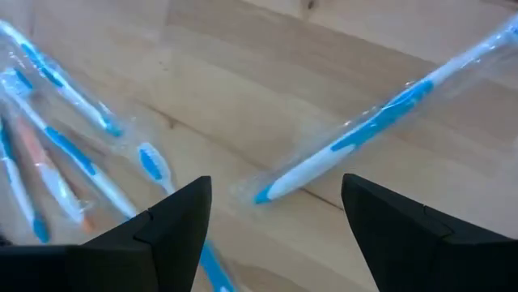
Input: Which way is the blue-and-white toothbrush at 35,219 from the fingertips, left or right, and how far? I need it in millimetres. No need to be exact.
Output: left by 219 mm
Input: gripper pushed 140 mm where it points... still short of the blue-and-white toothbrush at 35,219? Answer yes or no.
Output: no
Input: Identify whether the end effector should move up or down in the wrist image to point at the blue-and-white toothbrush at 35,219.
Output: down
